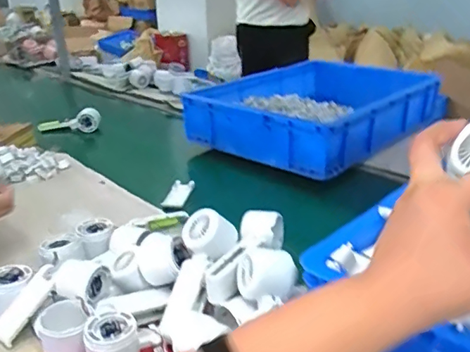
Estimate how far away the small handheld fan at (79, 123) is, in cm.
139.2
